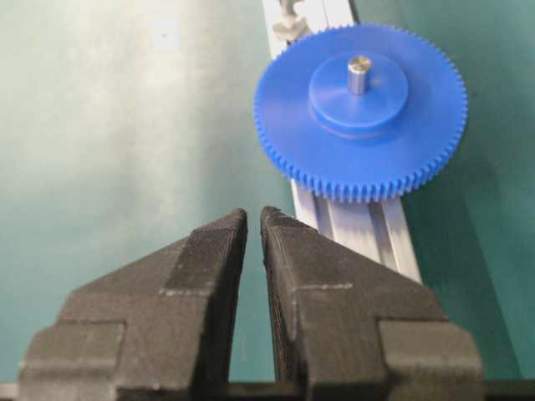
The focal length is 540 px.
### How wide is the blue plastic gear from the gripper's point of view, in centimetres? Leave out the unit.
11.7

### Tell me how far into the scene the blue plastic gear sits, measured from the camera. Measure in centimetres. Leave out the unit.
29.2

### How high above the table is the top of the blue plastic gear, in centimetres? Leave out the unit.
6.0

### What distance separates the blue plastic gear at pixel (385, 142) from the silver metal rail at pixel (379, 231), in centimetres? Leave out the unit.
4.9

